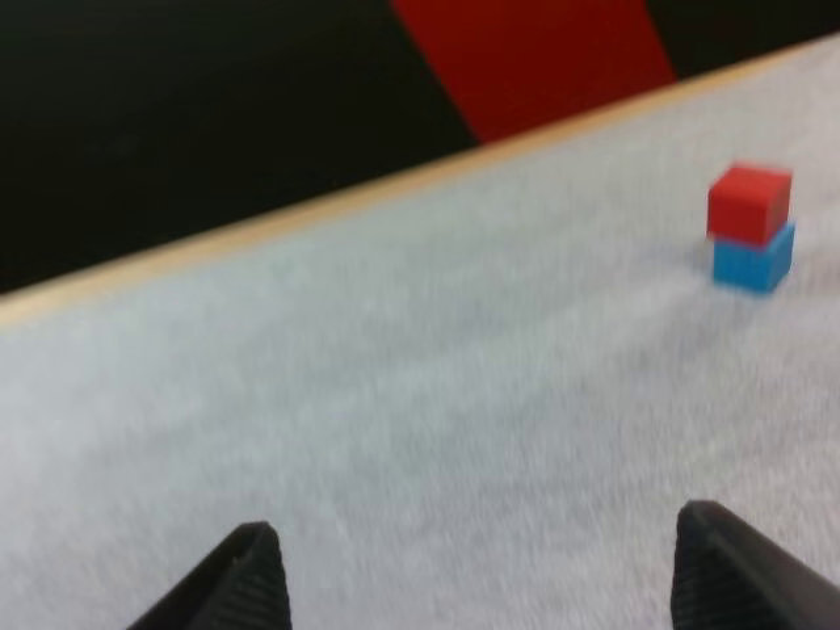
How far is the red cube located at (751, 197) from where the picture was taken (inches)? about 19.9 inches
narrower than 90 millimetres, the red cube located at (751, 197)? yes
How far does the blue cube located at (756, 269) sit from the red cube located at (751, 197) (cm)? about 5.5 centimetres
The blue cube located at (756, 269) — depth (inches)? about 21.1 inches
